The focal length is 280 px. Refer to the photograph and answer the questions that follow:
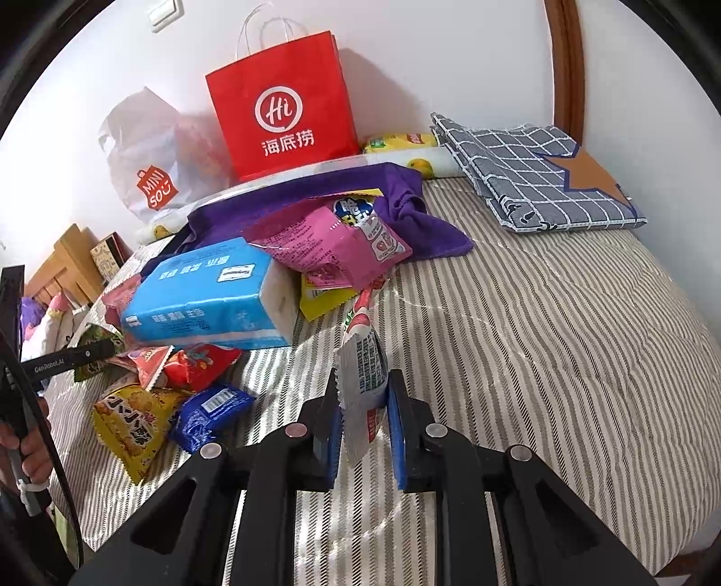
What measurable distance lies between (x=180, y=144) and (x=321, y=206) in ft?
1.366

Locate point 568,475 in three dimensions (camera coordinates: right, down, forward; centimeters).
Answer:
(10.9, 9.1, 9.9)

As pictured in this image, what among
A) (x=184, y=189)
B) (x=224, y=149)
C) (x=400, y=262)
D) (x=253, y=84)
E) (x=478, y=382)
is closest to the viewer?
(x=478, y=382)

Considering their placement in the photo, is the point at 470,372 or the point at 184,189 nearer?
the point at 470,372

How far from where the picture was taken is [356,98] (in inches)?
16.88

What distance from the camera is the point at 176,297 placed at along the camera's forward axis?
16.9 centimetres

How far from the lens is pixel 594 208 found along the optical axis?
0.779 ft

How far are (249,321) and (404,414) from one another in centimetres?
12.7

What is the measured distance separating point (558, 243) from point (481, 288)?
125 millimetres

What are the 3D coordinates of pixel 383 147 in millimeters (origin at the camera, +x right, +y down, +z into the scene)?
(29, -274, 422)

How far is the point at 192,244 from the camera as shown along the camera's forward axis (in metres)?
0.355

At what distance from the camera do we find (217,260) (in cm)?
18.8

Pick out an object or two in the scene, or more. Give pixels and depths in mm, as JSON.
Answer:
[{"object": "small white sachet", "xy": [361, 383], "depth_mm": 92}]

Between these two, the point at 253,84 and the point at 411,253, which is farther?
the point at 253,84

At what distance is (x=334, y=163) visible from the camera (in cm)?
38.7

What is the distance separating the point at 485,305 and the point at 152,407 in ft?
0.827

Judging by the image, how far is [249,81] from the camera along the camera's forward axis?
1.018ft

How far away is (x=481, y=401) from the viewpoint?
0.474 feet
